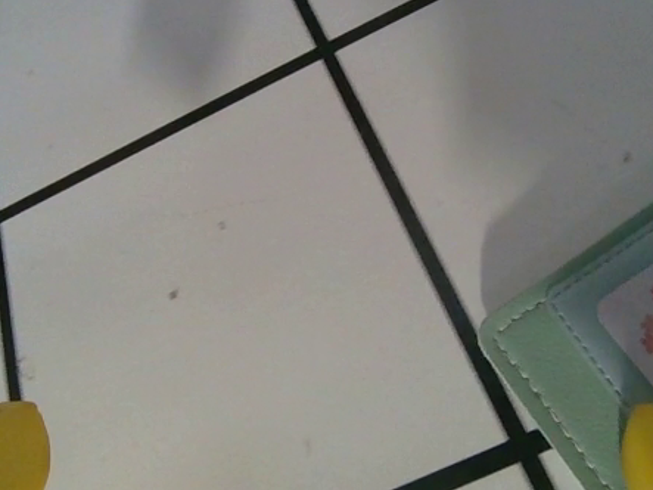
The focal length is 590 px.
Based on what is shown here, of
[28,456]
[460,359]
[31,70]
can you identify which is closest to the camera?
[28,456]

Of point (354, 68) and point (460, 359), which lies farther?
point (354, 68)

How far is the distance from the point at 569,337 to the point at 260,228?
6.8cm

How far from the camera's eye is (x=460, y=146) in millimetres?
126

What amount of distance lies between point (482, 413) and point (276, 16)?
110mm

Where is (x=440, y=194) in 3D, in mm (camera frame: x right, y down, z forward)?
(24, -11, 124)

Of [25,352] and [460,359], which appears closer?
[460,359]

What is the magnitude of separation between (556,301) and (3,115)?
0.16m

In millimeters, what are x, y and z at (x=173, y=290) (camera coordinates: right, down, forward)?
(-35, 10, 134)

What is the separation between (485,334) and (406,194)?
34 millimetres

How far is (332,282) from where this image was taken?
12.4 centimetres

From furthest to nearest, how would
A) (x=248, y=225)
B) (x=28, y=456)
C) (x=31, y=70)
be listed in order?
(x=31, y=70) > (x=248, y=225) > (x=28, y=456)

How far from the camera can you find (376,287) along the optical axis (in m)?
0.12

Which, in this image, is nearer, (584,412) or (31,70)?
(584,412)

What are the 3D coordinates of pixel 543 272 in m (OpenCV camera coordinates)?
(0.042, 0.005, 0.113)

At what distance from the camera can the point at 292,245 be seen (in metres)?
0.13

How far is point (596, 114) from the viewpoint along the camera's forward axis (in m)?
0.12

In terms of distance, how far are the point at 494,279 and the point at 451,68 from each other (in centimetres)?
5.1

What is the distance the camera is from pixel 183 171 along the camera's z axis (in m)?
0.14

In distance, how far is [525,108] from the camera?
12.5cm

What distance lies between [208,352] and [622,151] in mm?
96

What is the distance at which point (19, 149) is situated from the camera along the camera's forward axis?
16.2cm

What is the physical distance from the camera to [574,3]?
0.13m
